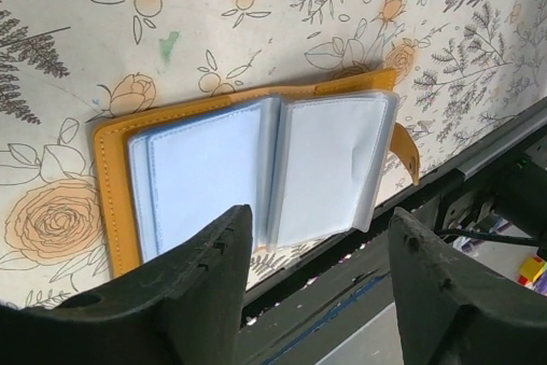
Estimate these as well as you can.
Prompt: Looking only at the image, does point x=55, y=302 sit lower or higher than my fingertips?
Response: lower

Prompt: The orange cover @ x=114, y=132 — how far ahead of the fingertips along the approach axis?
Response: 4 centimeters

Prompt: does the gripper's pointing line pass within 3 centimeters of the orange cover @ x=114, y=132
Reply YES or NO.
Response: NO

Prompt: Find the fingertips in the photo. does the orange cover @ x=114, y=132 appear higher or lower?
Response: higher

